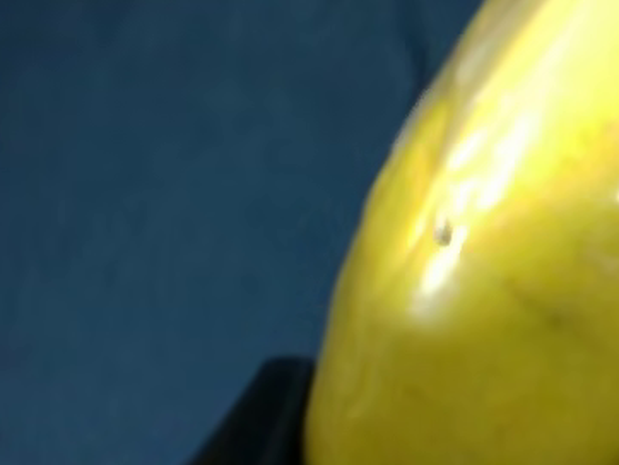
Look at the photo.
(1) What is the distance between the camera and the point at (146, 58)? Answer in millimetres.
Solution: Roughly 292 millimetres.
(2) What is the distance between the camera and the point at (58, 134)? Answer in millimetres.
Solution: Roughly 300 millimetres.
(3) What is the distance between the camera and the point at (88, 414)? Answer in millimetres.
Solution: Roughly 315 millimetres.
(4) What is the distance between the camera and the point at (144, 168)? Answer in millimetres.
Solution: Roughly 299 millimetres.
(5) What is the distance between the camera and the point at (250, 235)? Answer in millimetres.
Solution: Roughly 298 millimetres.
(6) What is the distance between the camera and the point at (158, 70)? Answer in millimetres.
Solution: Roughly 292 millimetres.
